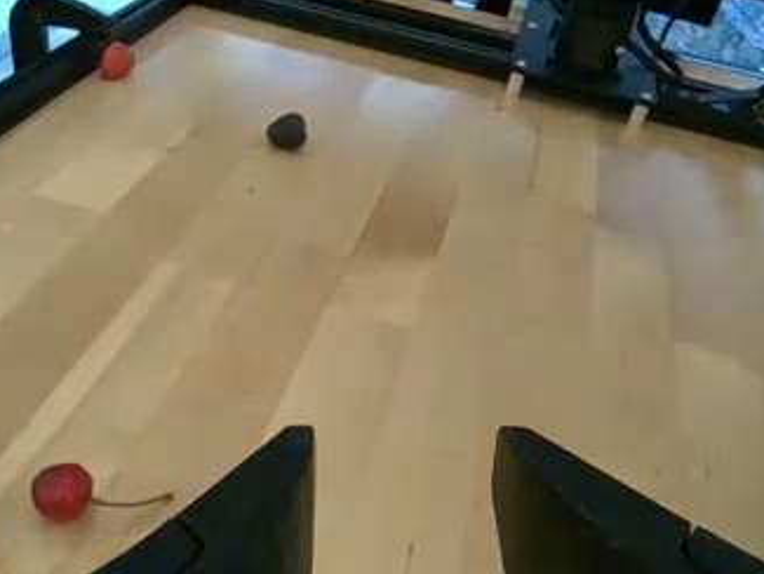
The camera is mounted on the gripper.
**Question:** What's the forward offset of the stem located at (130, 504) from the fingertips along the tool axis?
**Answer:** 0.160 metres.

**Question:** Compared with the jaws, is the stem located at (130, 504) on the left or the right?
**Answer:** I'd say left.

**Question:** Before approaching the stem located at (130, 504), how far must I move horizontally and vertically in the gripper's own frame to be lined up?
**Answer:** Move 0.087 metres to the left and 0.111 metres down.

